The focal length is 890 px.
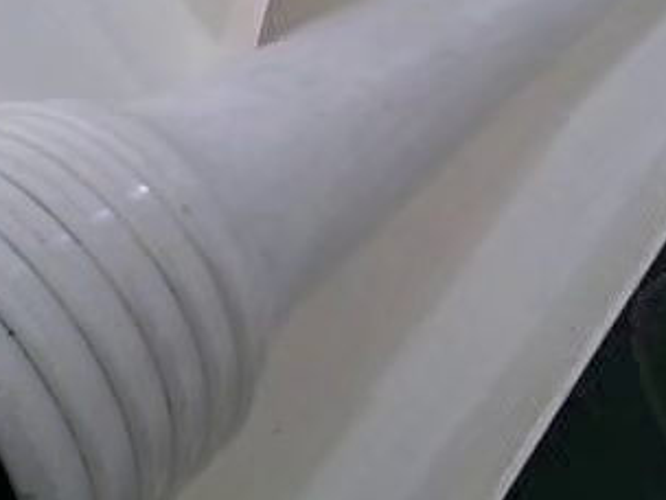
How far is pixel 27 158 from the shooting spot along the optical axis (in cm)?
7.1

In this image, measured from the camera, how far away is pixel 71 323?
6.7 cm

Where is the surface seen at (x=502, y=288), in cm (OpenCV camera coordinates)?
(3.6, 0.8, 18.9)

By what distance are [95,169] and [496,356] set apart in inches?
4.86

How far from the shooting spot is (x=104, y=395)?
6.8cm

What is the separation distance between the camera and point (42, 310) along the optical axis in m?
0.066

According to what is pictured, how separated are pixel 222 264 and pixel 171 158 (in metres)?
0.012

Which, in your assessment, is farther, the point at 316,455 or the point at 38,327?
the point at 316,455

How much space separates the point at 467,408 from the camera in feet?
0.568

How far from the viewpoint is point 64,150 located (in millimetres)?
73

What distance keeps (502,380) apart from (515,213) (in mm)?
41

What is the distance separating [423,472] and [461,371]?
0.074 feet

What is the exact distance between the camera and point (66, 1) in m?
0.153

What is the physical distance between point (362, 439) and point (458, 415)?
0.022 meters

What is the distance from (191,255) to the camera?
7.5 cm

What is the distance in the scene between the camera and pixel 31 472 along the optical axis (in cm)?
6.6

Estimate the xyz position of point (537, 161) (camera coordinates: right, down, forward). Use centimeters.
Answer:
(4.8, -2.1, 21.2)

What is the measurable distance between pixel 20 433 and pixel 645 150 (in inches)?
8.14

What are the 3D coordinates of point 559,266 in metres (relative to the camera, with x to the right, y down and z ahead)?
(0.050, 0.004, 0.200)
